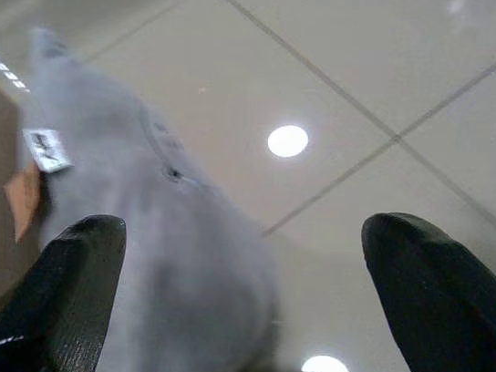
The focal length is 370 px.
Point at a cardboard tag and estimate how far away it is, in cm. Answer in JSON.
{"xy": [37, 139], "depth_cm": 21.6}
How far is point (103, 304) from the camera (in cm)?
8.4
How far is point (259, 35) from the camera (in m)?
0.69
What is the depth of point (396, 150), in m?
0.56
